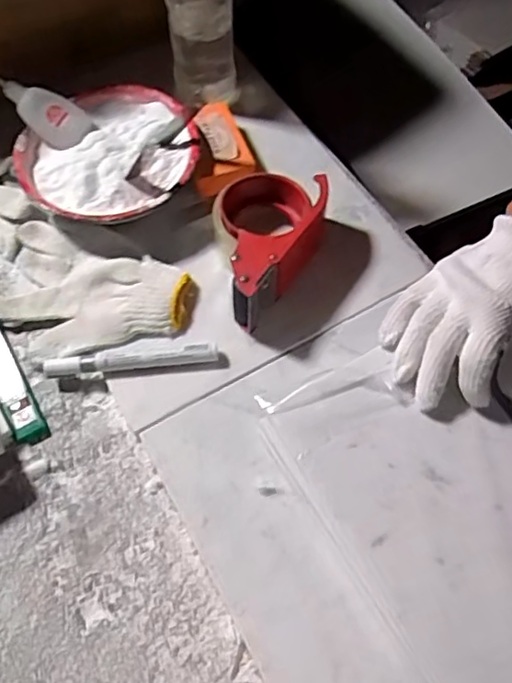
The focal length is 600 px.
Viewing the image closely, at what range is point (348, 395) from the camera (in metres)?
0.46

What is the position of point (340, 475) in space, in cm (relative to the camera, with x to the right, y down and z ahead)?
(6.0, 9.4, 43.0)

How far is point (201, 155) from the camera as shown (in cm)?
56.6

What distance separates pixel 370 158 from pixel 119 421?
1.628ft

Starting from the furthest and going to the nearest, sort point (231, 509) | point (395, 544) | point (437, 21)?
point (437, 21) > point (231, 509) > point (395, 544)

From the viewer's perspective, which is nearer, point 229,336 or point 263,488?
point 263,488

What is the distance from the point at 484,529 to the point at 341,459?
10.6 centimetres

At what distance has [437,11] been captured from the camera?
1572mm

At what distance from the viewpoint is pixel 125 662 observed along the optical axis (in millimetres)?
429

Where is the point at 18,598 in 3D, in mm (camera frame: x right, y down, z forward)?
(-173, 188, 446)

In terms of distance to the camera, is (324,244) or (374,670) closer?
(374,670)

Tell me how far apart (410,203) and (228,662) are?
22.27 inches

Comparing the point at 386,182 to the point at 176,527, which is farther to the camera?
the point at 386,182

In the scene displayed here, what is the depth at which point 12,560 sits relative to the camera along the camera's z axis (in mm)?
457

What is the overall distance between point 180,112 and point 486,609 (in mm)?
481

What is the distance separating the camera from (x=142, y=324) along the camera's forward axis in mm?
524

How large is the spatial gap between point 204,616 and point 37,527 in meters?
0.14

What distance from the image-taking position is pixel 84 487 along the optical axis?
48.1cm

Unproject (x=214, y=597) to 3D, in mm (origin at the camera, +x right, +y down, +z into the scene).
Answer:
(-30, 187, 446)

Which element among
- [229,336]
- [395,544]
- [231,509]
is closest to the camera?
[395,544]

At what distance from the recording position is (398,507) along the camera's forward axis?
421 millimetres

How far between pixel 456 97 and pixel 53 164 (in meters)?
0.57

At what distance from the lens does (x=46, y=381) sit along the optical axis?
20.08 inches
